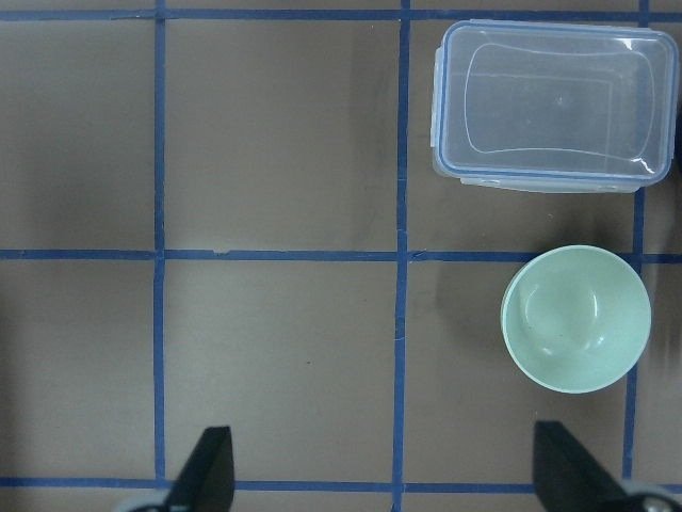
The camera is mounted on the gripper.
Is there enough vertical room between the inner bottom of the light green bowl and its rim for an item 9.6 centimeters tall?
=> No
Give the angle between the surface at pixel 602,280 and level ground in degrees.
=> 61
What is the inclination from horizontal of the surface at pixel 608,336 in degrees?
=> 63
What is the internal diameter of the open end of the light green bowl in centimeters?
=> 12.5
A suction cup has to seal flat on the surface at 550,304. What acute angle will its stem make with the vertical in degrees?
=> 4
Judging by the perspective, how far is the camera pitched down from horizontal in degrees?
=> 88
